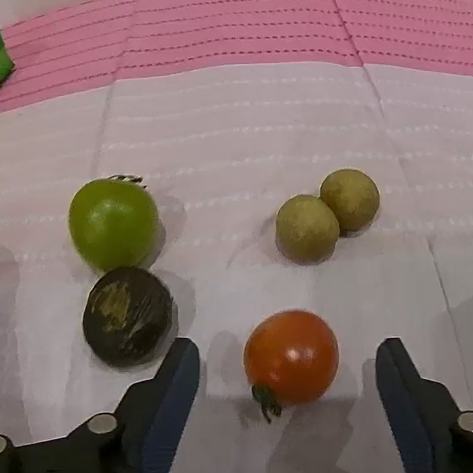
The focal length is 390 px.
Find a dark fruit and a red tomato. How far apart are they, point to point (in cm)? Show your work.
Dark fruit: pixel (126, 319), depth ≈ 12.3 cm
Red tomato: pixel (290, 357), depth ≈ 11.6 cm
Offset in the image plane ≈ 5.6 cm
Depth offset = 12.3 - 11.6 = 0.7 cm
Distance = √(offset in the image plane² + depth offset²) = √(5.6² + 0.7²) = 5.6 cm
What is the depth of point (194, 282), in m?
0.154
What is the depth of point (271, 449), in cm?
12.3
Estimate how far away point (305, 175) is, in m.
0.181
